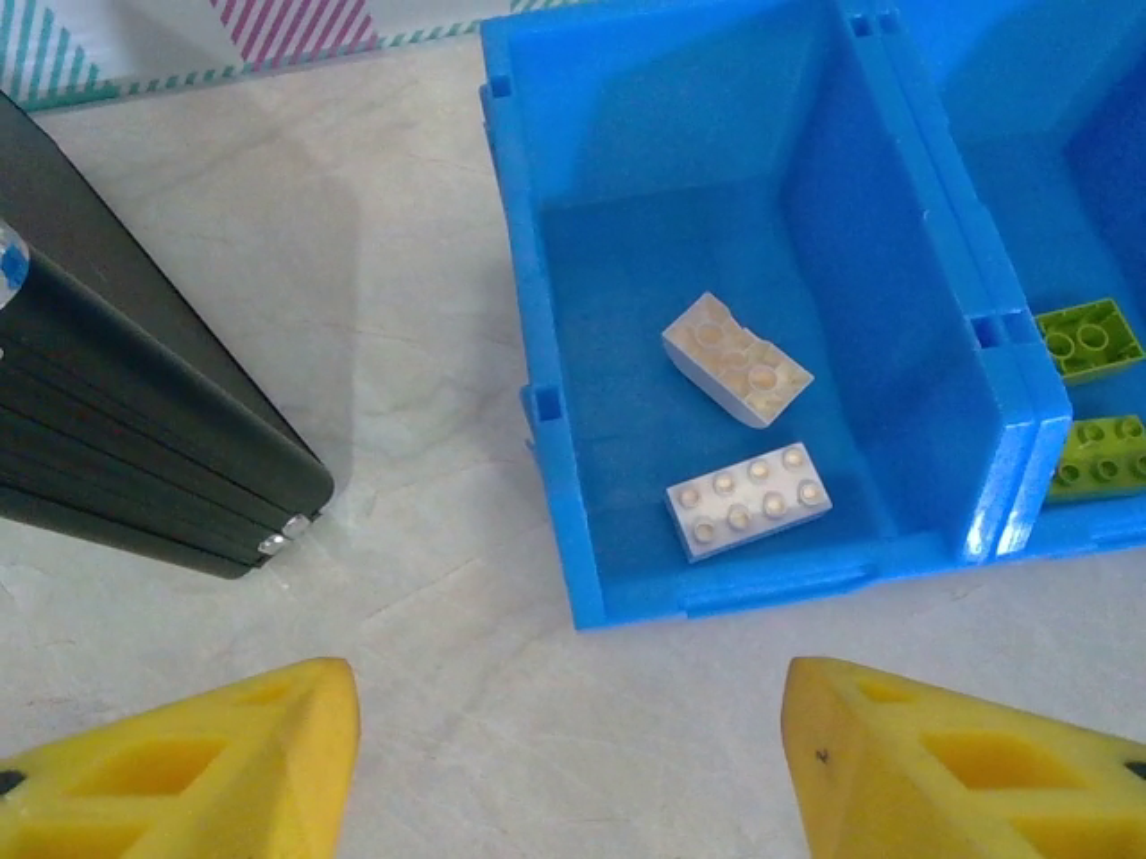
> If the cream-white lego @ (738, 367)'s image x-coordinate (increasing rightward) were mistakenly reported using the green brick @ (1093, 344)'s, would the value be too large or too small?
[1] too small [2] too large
2
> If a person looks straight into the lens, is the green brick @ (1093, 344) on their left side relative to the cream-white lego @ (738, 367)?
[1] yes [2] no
1
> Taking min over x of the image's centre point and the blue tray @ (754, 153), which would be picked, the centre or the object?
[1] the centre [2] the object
1
